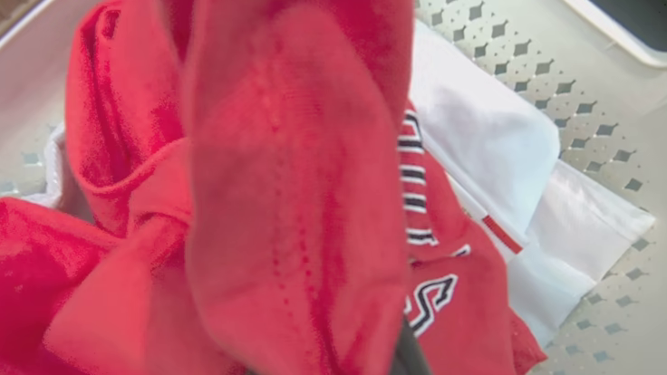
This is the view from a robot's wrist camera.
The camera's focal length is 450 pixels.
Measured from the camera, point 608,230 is 196 mm away.
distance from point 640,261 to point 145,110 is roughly 197 mm
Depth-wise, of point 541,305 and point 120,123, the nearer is point 120,123.
